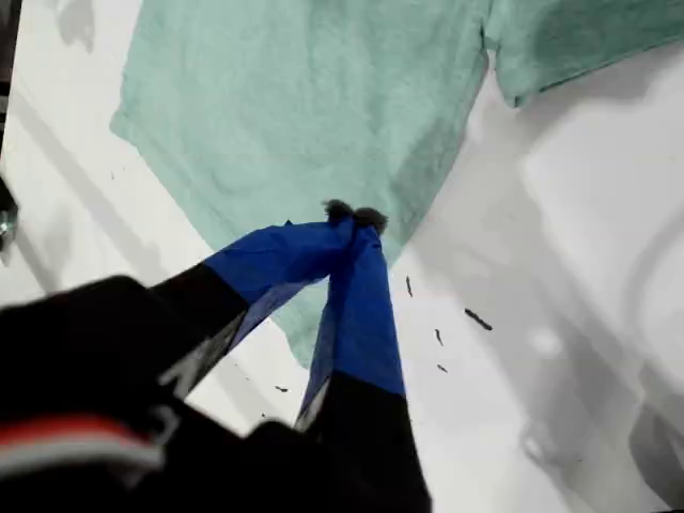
<question>depth from camera for point (510, 44)
(Unit: mm) Just the number.</question>
<answer>237</answer>
<question>670 mm — is point (295, 43) closer than that to the camera? Answer yes or no.</question>
<answer>Yes</answer>
<question>How far does point (419, 98) lie from the point of view of this shot? (Unit: mm) Just the number.</question>
<answer>268</answer>
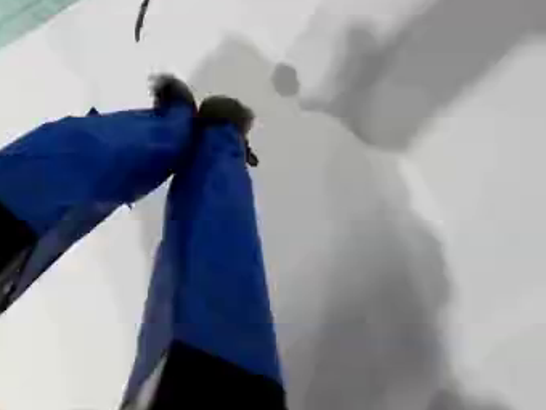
<question>depth from camera for point (301, 145)
(Unit: mm) Just the number.</question>
<answer>186</answer>
<question>310 mm — is point (538, 20) closer than that to the camera? Answer yes or no.</question>
<answer>Yes</answer>
<question>How far does point (61, 84) lie from the point of view of this shot? (Unit: mm) Just the number.</question>
<answer>214</answer>
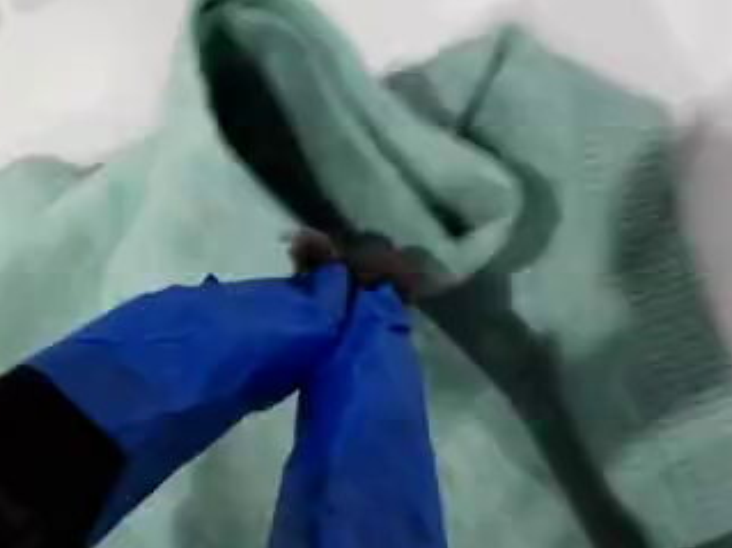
<question>depth from camera for point (551, 356)
(Unit: mm) Just the number.</question>
<answer>212</answer>
<question>200 mm — is point (79, 92) closer than that to the camera? Answer yes or no.</question>
<answer>No</answer>
<question>How far does point (125, 37) lie from the point of view of this shot? (Unit: mm) Just the number.</question>
<answer>290</answer>
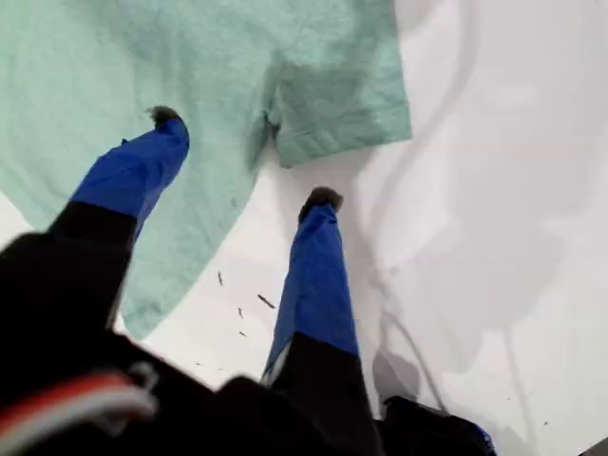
<question>depth from camera for point (449, 181)
(Unit: mm) Just the number.</question>
<answer>293</answer>
<question>160 mm — is point (80, 89) closer than that to the camera? Answer yes or no.</question>
<answer>No</answer>
<question>How far does point (205, 341) lie from the point of view of this shot? (Unit: mm) Just the number.</question>
<answer>383</answer>
